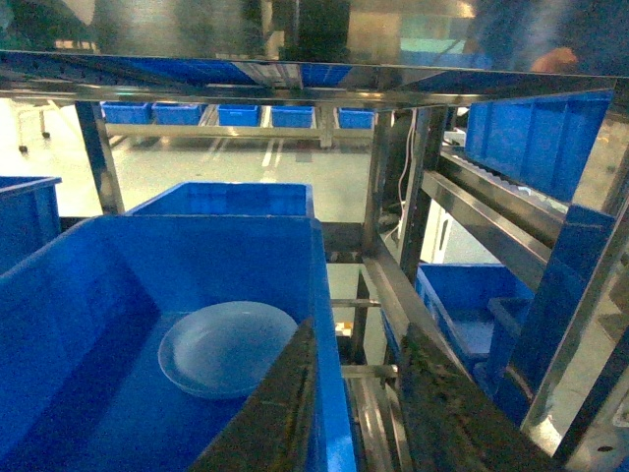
What depth would a depth sensor at the camera report for pixel (x=82, y=114) (cm)? Format: JSON Answer: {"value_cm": 87.6}
What distance separates pixel (x=203, y=317) from the camera (cm)? Format: JSON Answer: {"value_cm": 58.2}
Who's closer to the camera, pixel (x=502, y=338) or pixel (x=473, y=217)? Format: JSON Answer: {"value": "pixel (x=473, y=217)"}
Which is the closer of the two, pixel (x=144, y=379) or pixel (x=571, y=155)? Format: JSON Answer: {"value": "pixel (x=144, y=379)"}
What's the length of the vector from pixel (x=502, y=338) to pixel (x=203, y=317) (cm)? Format: JSON Answer: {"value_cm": 54.1}
Looking at this photo, what's the depth of pixel (x=569, y=180) (cm)? Format: JSON Answer: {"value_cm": 64.0}
